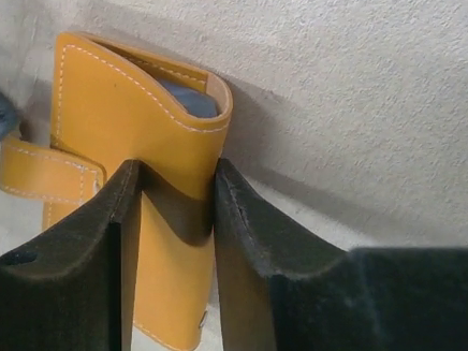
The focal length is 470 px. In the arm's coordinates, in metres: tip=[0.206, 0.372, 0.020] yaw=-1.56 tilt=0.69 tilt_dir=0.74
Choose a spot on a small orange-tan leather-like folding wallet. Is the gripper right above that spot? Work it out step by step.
Small orange-tan leather-like folding wallet: pixel (121, 120)
Going straight down, the gripper lands at: (177, 167)
Gap right in the picture: about -0.015 m
Gap up in the picture: about 0.016 m
Picture right, in the arm's axes = (cos(yaw), sin(yaw)) = (cos(-1.56), sin(-1.56)) = (0.011, -1.000)
Picture up, in the arm's axes = (-sin(yaw), cos(yaw)) = (1.000, 0.011)
Move = gap right * picture right + gap up * picture up = -0.015 * (0.011, -1.000) + 0.016 * (1.000, 0.011) = (0.016, 0.015) m
Target = tip + move = (0.206, 0.372) + (0.016, 0.015) = (0.222, 0.387) m
Distance to move = sqrt(0.016^2 + 0.015^2) = 0.022 m
Lined up (within 0.02 m)? 0.022 >= 0.02, so no
